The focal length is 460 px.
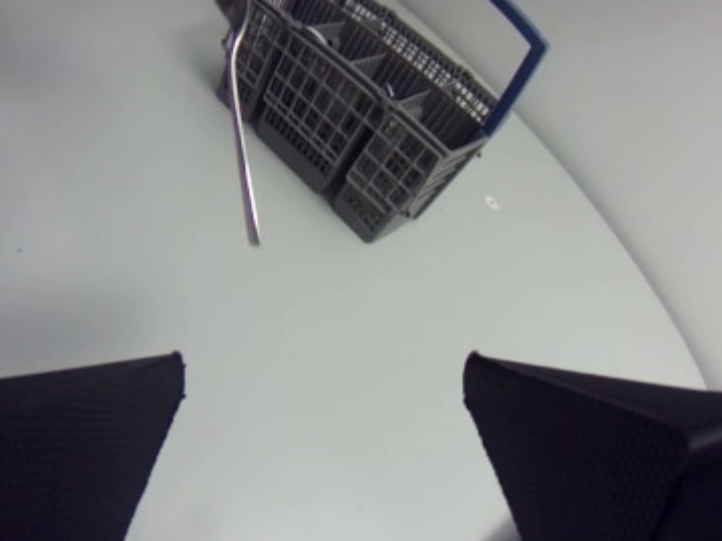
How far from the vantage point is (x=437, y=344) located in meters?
0.363

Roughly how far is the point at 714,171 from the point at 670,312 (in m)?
0.243

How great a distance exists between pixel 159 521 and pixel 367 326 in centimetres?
20.1

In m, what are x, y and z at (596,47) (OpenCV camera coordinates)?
(0.376, -0.342, 0.587)

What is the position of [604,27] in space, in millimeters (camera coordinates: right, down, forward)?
(385, -368, 563)

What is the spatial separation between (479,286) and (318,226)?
16.5cm

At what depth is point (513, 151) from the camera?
24.52 inches

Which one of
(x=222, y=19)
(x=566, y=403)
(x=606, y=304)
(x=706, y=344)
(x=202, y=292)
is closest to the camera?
(x=566, y=403)

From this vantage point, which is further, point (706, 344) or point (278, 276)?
point (706, 344)

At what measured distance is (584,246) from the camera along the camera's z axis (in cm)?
57.8

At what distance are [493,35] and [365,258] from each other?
1.853ft

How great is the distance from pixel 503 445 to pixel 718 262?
701 mm

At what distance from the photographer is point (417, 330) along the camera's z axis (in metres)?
0.362

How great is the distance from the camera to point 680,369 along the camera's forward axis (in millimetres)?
559

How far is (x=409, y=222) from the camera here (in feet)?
1.401

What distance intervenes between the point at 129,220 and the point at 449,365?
0.876ft

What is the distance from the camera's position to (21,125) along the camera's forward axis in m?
0.280

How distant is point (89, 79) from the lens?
0.338 m

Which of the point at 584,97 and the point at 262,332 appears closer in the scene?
the point at 262,332

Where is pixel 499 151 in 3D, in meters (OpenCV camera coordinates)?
(0.194, -0.162, 0.600)

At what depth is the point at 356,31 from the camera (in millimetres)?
360

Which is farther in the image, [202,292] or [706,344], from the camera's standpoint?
[706,344]

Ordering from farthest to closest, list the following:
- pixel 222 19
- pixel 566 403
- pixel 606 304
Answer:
1. pixel 606 304
2. pixel 222 19
3. pixel 566 403
